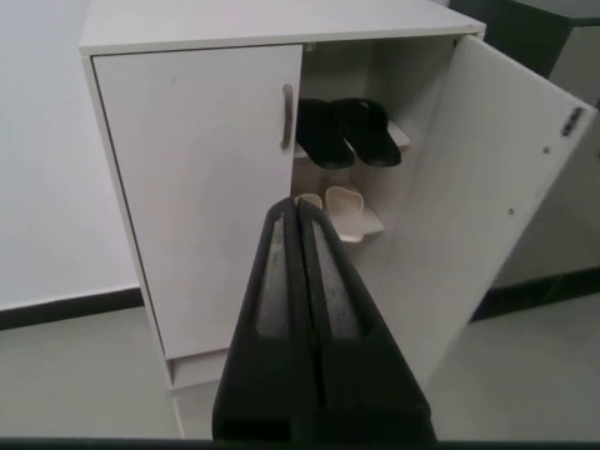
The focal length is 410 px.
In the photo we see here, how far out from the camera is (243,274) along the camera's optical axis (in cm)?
64.8

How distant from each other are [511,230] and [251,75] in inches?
15.01

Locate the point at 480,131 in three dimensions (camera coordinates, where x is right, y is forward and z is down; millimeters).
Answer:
(228, 544, -118)

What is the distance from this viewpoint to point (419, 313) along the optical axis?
76.0 centimetres

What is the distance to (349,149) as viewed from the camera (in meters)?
0.612

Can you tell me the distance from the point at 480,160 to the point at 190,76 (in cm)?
38.1

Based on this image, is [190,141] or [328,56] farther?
[328,56]

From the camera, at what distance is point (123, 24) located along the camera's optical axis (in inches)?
16.07

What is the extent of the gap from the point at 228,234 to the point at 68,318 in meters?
0.587

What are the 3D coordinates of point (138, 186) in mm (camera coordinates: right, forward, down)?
(-195, 476, -46)

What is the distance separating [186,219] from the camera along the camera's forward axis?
53.5 centimetres

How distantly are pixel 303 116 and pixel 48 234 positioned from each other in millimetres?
546

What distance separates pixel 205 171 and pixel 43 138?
353 mm

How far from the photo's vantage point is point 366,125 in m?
0.659

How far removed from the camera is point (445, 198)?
629mm

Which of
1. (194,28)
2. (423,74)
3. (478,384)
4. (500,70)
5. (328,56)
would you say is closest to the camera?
(194,28)

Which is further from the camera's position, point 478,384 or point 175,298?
point 478,384

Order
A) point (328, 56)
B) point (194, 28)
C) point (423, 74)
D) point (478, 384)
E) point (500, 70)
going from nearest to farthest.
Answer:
point (194, 28) < point (500, 70) < point (423, 74) < point (328, 56) < point (478, 384)

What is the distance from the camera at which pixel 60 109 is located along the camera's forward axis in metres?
0.625

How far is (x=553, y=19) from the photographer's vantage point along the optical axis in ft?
1.857

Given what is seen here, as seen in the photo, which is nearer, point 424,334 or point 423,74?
point 423,74

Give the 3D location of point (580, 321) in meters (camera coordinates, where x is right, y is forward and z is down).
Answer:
(0.716, 1.109, 0.250)

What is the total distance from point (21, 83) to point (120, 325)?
1.845 ft
